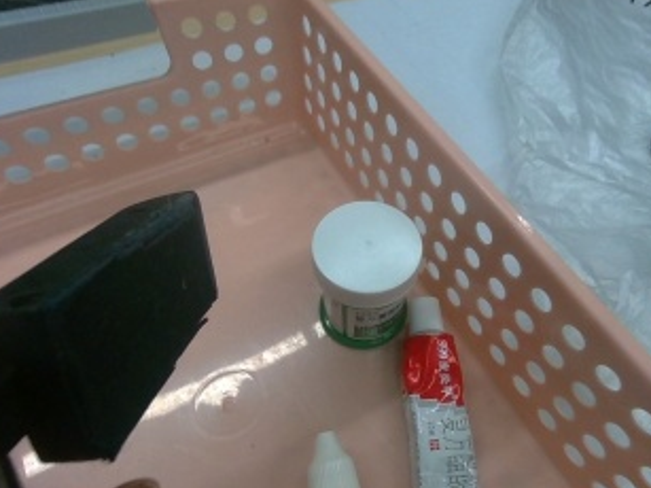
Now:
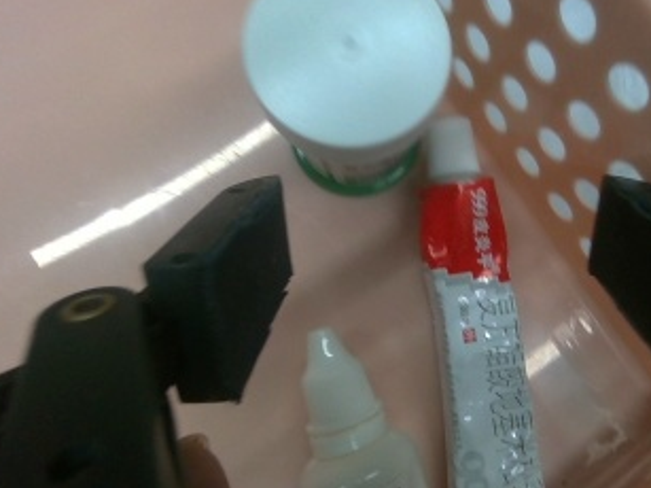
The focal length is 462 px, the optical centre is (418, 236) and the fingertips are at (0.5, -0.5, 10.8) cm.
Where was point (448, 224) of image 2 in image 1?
[421, 362]
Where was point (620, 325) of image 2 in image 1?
[550, 449]
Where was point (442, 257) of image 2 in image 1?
[416, 385]
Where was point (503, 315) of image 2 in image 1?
[459, 431]
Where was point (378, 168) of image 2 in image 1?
[377, 321]
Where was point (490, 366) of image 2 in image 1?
[450, 471]
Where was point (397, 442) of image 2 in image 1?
out of view
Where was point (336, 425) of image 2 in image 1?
out of view
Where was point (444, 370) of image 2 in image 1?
[415, 475]
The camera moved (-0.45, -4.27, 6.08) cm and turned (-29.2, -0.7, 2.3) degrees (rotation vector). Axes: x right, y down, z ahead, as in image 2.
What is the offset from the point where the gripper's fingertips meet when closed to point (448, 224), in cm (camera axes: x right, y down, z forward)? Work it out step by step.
In image 1: (421, 362)
Lens distortion: small
Corrected for the turn = (421, 362) rotated by (29.2, 0.7, -2.3) degrees = (427, 121)
Parallax in y = 121 - 224 = -103 px
Pixels from centre = 121 - 236 = -115 px
Depth = (focal length * move down - pixels from centre * move ahead) / parallax = (462 * (-4.27) - (-115) * 6.08) / (-103) = (-1972.74 - (-699.2)) / (-103) = -1273.54 / (-103) = 12.4 cm
Right of the camera = (x - centre x) * depth / focal length = (448 - 418) * 12.4 / 462 = 0.8 cm
Down from the camera = (y - centre y) * depth / focal length = (224 - 236) * 12.4 / 462 = -0.3 cm
From the fingertips = (right, down, depth) - fingertips = (0.8, -0.3, 12.4) - (0.5, -0.5, 10.8) = (0.3, 0.2, 1.6) cm
Between the fingers? maybe
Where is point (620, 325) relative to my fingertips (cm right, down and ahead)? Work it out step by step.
In image 1: (550, 449)
Lens distortion: small
Corrected for the turn = (550, 449) rotated by (29.2, 0.7, -2.3) degrees = (548, 195)
Parallax in y = 195 - 325 = -130 px
Pixels from centre = 195 - 236 = -41 px
Depth = (focal length * move down - pixels from centre * move ahead) / parallax = (462 * (-4.27) - (-41) * 6.08) / (-130) = (-1972.74 - (-249.28)) / (-130) = -1723.46 / (-130) = 13.3 cm
Right of the camera = (x - centre x) * depth / focal length = (620 - 418) * 13.3 / 462 = 5.8 cm
Down from the camera = (y - centre y) * depth / focal length = (325 - 236) * 13.3 / 462 = 2.6 cm
From the fingertips = (right, down, depth) - fingertips = (5.8, 2.6, 13.3) - (0.5, -0.5, 10.8) = (5.3, 3.1, 2.5) cm
Between the fingers? no
